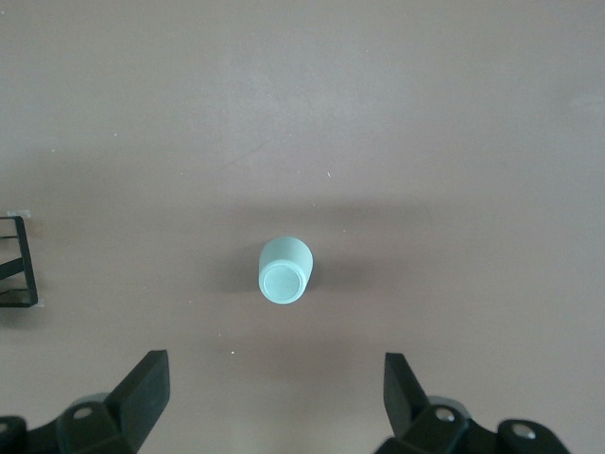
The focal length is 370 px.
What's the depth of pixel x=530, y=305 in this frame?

20.7 inches.

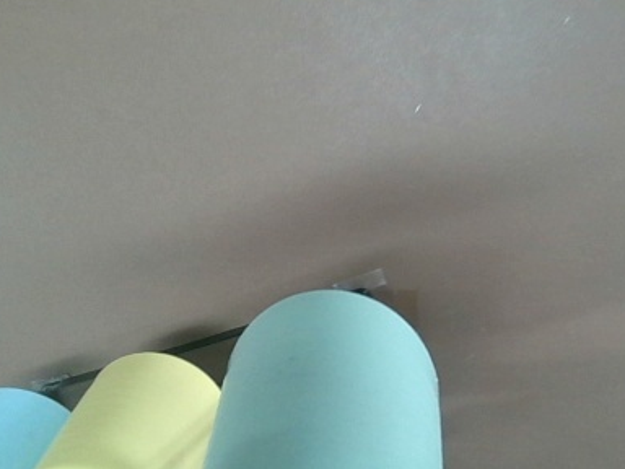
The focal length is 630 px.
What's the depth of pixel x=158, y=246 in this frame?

15.0 inches.

